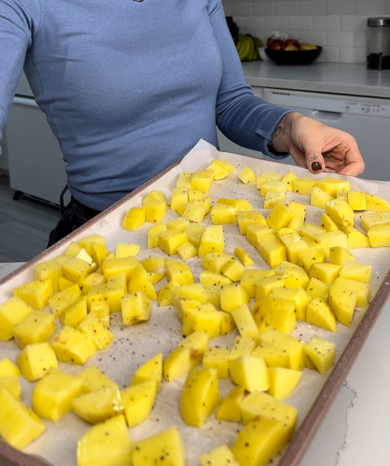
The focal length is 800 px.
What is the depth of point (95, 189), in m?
2.247
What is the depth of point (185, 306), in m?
1.697
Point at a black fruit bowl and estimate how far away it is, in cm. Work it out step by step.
Location: (293, 56)
Edges: (268, 57), (320, 54)
Size in the image = sqrt((320 - 268)**2 + (57 - 54)**2) = 52 px
Real size ~ 26.0 cm
Depth = focal length * real size / size in the image = 800 * 26.0 / 52 = 400.0 cm
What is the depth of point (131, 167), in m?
2.231
